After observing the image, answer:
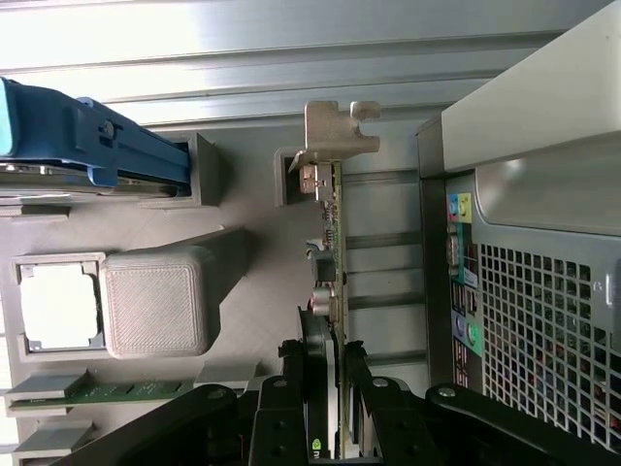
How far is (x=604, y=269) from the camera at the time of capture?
0.113m

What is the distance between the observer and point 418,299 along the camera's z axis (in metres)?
0.251

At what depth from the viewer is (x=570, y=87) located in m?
0.102

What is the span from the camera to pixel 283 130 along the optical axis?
23.9 cm

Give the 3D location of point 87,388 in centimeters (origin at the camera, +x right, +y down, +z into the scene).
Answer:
(-13.8, 9.4, 23.6)

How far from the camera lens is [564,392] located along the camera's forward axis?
13.6 cm

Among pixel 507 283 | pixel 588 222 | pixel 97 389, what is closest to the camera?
pixel 588 222

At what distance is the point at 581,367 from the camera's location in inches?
4.96

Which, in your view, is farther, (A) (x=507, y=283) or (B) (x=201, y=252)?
(A) (x=507, y=283)

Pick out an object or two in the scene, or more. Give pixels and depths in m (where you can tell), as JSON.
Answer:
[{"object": "thin gpu", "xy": [337, 248]}, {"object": "grey holder", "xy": [205, 173], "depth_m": 0.211}]

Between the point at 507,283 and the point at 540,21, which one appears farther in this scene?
the point at 540,21

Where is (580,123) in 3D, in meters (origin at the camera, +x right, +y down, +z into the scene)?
(0.071, -0.030, 0.099)

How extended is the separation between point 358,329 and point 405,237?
0.222 feet

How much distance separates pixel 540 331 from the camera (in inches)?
5.78

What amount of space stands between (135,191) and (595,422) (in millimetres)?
189

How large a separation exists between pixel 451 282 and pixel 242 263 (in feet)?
0.416

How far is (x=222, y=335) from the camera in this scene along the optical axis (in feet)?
0.807

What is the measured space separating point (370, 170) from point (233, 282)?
0.112 meters
